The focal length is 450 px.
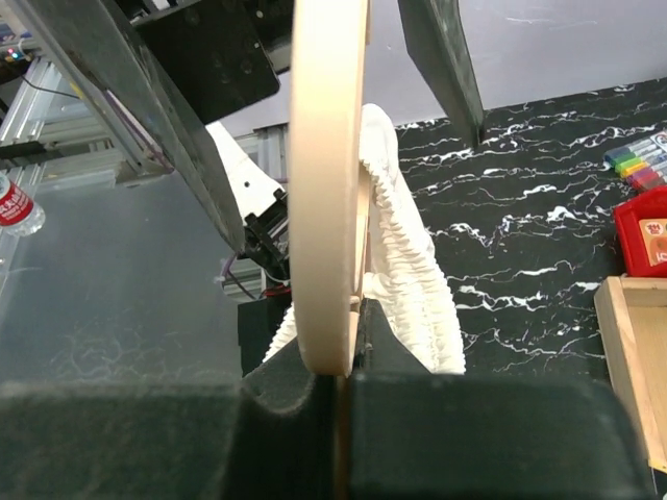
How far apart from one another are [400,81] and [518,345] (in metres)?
0.494

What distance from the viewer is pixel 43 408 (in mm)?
35

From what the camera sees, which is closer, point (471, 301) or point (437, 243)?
point (471, 301)

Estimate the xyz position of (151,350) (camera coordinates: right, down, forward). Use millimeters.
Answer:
(-248, 139, 642)

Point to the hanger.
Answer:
[327, 188]

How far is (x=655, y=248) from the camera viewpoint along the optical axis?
1.825 ft

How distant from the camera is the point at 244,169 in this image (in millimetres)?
540

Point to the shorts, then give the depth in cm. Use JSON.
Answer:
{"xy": [408, 250], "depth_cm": 18.0}

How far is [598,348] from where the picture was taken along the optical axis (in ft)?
1.732

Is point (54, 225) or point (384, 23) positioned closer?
point (384, 23)

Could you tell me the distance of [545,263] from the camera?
60.6 cm

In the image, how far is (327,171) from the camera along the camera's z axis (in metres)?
0.062

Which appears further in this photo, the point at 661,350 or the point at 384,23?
the point at 384,23

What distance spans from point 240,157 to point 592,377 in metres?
0.493

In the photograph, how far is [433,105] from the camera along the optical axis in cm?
81.2

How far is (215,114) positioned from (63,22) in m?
0.067

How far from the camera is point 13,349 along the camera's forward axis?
0.685 meters

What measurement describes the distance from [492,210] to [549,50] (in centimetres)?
32.9

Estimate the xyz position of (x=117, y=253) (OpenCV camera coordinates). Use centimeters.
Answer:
(-34.4, 0.6, 75.5)
